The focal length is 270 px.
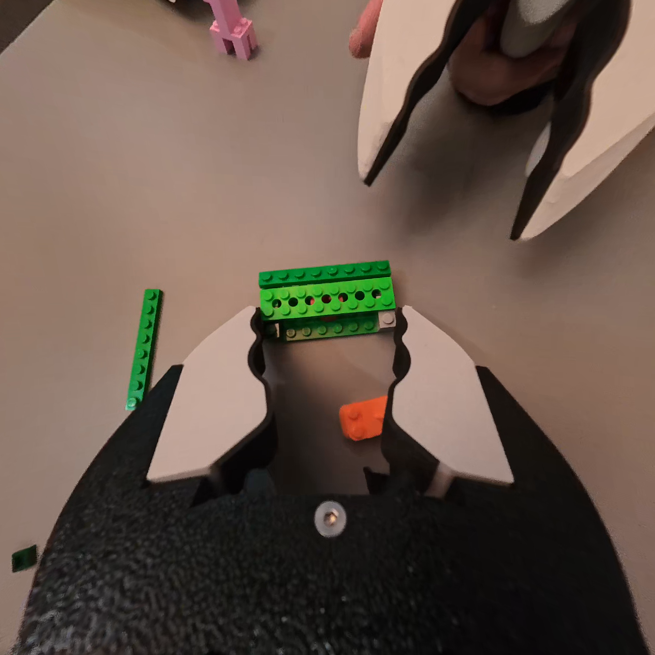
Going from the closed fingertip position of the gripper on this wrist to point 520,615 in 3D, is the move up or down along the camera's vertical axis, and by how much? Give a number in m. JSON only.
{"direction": "down", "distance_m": 0.051}

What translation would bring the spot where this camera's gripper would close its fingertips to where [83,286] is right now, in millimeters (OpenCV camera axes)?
(-141, -15, 14)

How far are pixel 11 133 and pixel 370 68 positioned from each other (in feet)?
0.826

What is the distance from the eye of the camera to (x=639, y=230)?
0.150 m

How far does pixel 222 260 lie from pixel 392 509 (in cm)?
14.8

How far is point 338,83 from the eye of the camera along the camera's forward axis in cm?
18.5

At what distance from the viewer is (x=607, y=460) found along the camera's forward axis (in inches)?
4.89

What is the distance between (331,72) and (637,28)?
0.167 m

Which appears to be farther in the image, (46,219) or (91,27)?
(91,27)

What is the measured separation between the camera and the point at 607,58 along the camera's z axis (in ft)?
0.255

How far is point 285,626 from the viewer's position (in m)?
0.038

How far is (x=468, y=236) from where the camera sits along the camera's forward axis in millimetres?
154

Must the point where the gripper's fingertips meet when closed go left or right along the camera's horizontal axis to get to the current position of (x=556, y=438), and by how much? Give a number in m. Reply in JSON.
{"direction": "right", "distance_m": 0.106}

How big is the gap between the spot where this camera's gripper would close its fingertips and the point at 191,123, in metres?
0.160

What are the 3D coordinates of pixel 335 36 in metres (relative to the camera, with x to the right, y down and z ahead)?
(0.005, -0.206, 0.195)

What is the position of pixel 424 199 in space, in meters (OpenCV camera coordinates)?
(0.057, -0.075, 0.161)

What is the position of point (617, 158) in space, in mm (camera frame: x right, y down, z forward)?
(88, -52, 84)

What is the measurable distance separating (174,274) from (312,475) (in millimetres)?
132

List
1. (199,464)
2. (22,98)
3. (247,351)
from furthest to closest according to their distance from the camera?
(22,98) → (247,351) → (199,464)

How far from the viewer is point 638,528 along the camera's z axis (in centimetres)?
11.7

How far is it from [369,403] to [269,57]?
242mm

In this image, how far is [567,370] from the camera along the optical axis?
0.134m

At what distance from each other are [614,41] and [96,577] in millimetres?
173

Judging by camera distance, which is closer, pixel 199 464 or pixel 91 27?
pixel 199 464

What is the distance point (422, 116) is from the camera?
0.575ft

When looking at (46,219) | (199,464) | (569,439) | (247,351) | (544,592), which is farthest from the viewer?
(46,219)

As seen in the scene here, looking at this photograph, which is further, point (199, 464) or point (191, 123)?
point (191, 123)
